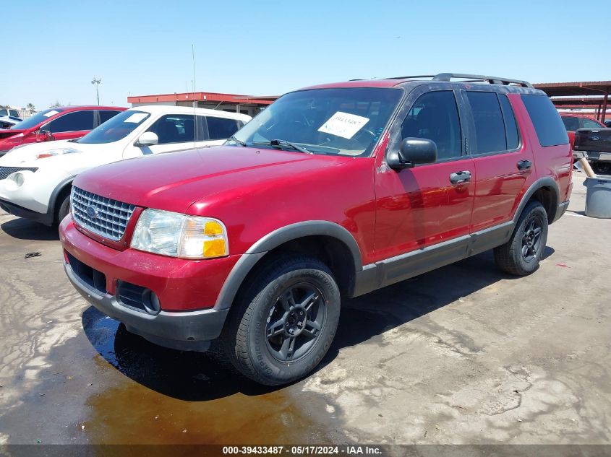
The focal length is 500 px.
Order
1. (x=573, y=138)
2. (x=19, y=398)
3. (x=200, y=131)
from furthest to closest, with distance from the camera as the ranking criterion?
(x=573, y=138)
(x=200, y=131)
(x=19, y=398)

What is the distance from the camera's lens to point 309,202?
3.05m

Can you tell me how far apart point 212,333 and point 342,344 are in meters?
1.36

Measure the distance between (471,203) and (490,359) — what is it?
1.32 metres

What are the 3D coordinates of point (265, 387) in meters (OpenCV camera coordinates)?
(-0.26, 1.04, 3.23)

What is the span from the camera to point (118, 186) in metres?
3.04

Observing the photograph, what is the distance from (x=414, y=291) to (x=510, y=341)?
1.21m

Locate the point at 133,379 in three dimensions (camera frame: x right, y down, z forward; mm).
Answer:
(-1139, 1000, 3287)

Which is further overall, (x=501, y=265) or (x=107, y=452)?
(x=501, y=265)

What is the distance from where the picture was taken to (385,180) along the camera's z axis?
3477 mm

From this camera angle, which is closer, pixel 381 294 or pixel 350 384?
pixel 350 384

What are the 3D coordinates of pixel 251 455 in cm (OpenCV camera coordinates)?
(-28, 118, 258)

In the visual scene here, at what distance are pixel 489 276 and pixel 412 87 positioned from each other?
2.62m

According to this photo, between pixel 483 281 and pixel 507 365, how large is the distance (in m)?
1.93

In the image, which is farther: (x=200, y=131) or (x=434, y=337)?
(x=200, y=131)

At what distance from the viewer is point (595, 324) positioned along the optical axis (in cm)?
426

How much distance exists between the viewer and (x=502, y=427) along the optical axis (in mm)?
2820

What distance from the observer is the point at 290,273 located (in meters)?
3.00

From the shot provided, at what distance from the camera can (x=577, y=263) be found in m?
6.07

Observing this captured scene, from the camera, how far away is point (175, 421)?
2.84m

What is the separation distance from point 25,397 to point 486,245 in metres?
3.85

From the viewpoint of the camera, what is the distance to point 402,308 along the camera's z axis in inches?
178

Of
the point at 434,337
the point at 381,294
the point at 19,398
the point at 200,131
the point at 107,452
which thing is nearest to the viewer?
the point at 107,452
